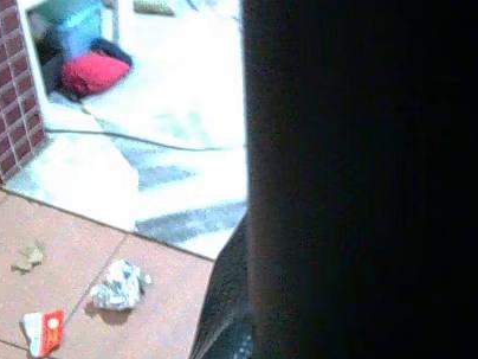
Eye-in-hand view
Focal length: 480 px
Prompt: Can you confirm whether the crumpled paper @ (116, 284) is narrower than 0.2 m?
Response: Yes

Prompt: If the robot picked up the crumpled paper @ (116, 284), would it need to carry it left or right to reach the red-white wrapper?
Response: left

